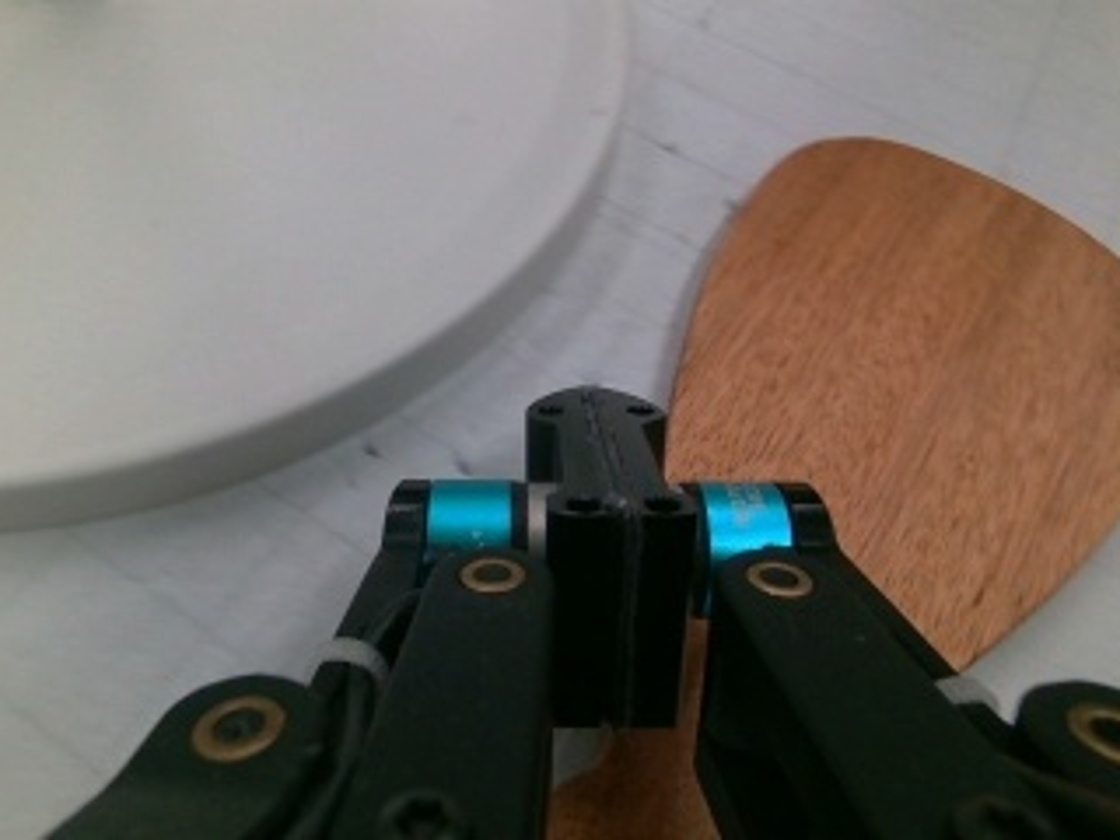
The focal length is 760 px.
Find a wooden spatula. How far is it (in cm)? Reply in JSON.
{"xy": [929, 369], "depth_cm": 12.6}
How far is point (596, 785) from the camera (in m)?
0.081
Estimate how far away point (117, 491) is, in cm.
10.1
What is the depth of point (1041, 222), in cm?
14.2
